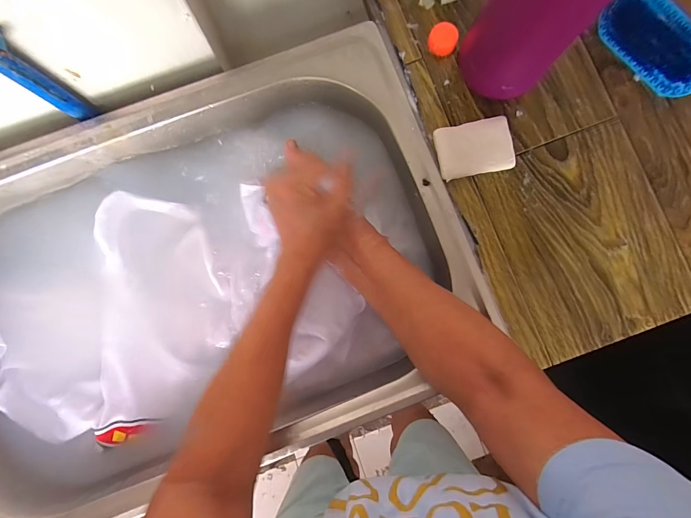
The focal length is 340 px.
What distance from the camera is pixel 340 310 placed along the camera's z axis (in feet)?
1.222

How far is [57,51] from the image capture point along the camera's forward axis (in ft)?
1.051

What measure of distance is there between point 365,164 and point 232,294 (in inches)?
8.91

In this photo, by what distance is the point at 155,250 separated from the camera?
40.9 centimetres

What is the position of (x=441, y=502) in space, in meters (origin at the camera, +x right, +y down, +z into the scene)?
(0.062, 0.157, 0.221)

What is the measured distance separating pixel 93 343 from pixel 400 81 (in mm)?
460

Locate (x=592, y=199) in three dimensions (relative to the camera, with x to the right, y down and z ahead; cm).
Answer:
(26.4, -6.3, 36.5)

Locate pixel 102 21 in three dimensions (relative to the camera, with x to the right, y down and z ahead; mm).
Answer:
(-221, -216, 310)

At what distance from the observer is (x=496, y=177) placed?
36.9 centimetres

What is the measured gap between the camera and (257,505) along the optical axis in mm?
1050

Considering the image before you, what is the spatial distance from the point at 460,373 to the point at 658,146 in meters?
0.335

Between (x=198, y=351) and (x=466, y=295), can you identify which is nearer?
(x=466, y=295)

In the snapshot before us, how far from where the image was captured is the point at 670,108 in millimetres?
372

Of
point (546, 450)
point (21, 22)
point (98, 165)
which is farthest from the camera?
point (98, 165)

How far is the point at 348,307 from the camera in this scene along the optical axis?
1.248 feet

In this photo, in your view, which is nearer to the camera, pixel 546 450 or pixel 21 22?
pixel 546 450

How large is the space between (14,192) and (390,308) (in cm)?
43.9

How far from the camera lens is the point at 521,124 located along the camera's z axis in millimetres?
371

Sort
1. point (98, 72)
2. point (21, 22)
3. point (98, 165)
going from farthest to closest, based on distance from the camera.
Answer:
point (98, 165), point (98, 72), point (21, 22)

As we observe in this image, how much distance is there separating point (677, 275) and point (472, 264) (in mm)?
217

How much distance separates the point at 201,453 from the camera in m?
0.266

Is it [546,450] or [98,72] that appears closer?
[546,450]

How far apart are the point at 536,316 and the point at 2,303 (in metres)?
0.604
